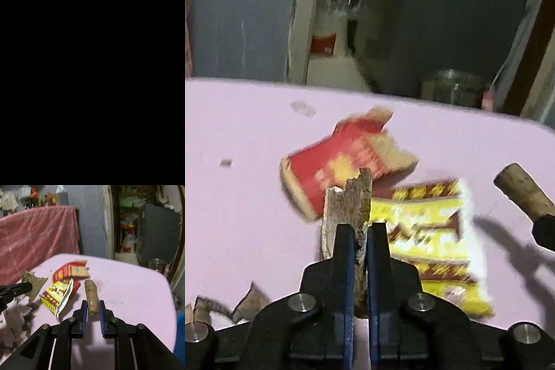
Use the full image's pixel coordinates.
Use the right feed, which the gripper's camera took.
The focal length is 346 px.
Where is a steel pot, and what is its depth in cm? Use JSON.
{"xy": [452, 87], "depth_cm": 102.4}
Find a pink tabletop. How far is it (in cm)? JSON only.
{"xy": [219, 149], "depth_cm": 23.2}
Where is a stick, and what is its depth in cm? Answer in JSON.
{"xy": [523, 189], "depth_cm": 18.2}
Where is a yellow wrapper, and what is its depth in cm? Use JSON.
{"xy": [427, 239], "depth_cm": 17.0}
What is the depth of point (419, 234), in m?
0.173
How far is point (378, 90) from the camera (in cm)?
131.5
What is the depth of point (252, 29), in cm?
66.1
